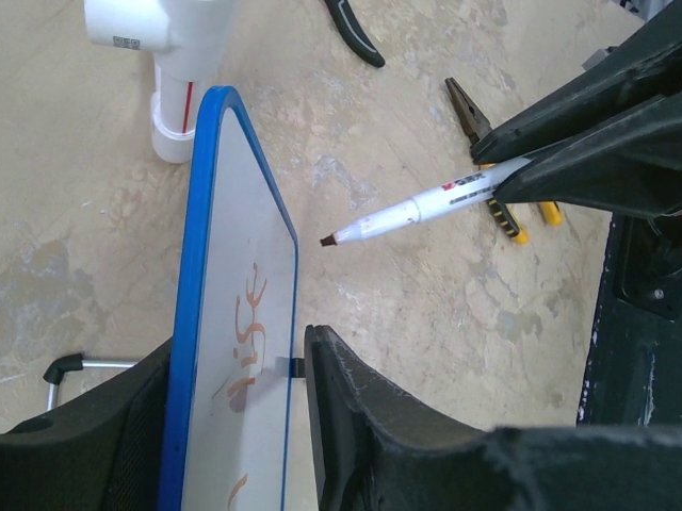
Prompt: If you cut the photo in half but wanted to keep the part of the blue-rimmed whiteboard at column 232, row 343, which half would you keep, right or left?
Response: left

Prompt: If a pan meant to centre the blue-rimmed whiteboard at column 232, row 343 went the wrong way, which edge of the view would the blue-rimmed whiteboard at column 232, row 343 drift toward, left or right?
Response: left

